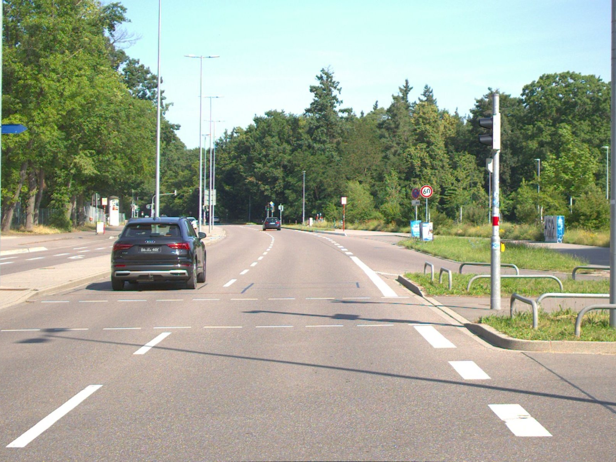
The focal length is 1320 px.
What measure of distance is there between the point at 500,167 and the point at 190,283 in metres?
11.1

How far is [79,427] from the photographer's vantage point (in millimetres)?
9476

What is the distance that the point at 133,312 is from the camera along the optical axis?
846 inches

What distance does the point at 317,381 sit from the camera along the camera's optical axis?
12.0 m

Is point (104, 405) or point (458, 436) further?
point (104, 405)

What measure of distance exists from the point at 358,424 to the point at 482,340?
652 cm

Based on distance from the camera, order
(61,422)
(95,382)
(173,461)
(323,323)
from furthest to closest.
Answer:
(323,323) → (95,382) → (61,422) → (173,461)

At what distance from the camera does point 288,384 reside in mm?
11789

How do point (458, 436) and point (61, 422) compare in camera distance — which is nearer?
point (458, 436)

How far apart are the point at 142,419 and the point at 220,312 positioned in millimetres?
11396

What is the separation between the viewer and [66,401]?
35.2 ft

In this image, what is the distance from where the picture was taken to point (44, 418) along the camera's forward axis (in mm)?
9917

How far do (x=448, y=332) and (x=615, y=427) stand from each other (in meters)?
7.75

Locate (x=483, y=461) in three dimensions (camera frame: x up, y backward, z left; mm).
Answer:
(-1421, -8163, -1086)

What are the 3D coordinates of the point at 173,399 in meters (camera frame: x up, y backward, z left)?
(-1.37, -10.88, 1.10)

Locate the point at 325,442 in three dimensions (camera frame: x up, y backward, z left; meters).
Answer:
(-1.40, -8.80, -0.12)

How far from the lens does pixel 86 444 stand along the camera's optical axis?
28.6 feet

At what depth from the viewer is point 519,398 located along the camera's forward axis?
10.7 m

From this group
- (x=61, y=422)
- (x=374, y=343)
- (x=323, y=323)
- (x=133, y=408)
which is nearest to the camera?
(x=61, y=422)

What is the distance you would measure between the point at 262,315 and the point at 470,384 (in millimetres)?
9193

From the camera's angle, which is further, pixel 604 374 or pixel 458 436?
pixel 604 374

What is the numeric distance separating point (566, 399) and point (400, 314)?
9.88m

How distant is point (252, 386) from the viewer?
459 inches
